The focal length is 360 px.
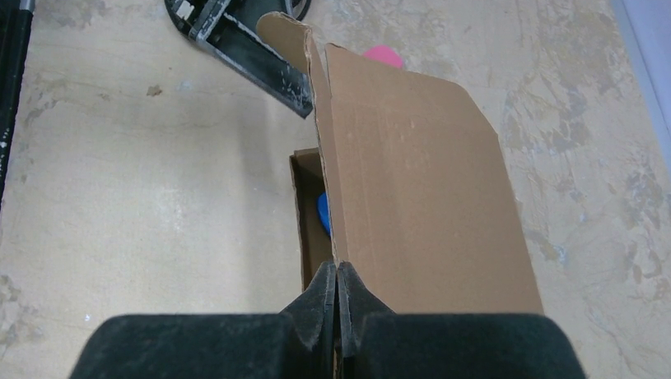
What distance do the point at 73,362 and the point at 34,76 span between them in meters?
0.313

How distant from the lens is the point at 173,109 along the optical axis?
395mm

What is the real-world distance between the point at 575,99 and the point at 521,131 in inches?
3.13

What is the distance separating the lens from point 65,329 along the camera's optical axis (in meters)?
0.331

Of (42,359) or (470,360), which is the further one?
(42,359)

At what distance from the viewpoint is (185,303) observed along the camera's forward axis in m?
0.338

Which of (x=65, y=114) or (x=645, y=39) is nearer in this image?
(x=65, y=114)

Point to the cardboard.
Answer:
(374,249)

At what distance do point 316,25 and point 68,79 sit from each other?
0.286m

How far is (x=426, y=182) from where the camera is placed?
0.767ft

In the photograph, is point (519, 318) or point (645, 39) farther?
point (645, 39)

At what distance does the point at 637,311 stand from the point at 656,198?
0.124 meters

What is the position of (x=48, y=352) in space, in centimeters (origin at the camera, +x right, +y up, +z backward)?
(-26.3, -14.9, -32.6)

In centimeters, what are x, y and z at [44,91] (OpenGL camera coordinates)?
(-32.3, 10.8, -40.0)

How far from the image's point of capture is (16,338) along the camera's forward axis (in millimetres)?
329

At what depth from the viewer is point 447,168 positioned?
0.827ft

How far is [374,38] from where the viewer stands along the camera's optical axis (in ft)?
1.382

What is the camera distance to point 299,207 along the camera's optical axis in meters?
0.354
